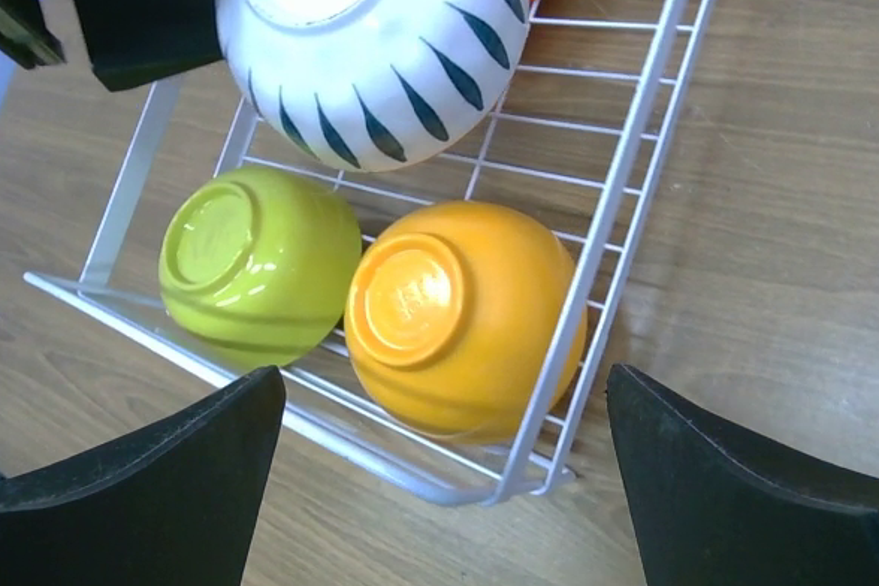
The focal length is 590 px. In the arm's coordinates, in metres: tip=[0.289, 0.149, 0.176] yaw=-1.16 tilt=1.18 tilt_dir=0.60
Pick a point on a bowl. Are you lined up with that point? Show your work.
Bowl: at (374, 53)
Spot straight below the gripper: (560, 411)
Error right in the image ≈ -0.018 m
Error up in the image ≈ 0.097 m
Image right, in the arm's axes = (cos(yaw), sin(yaw)) = (cos(-1.16), sin(-1.16)) = (0.399, -0.917)
Image up, in the arm's axes = (-sin(yaw), cos(yaw)) = (0.917, 0.399)
Move = error right * image right + error up * image up = -0.018 * (0.399, -0.917) + 0.097 * (0.917, 0.399) = (0.082, 0.055) m
New position = tip + move = (0.289, 0.149) + (0.082, 0.055) = (0.371, 0.204) m
Length of the move = sqrt(0.082^2 + 0.055^2) = 0.099 m
Lined up (within 0.02 m)? 0.099 >= 0.02, so no
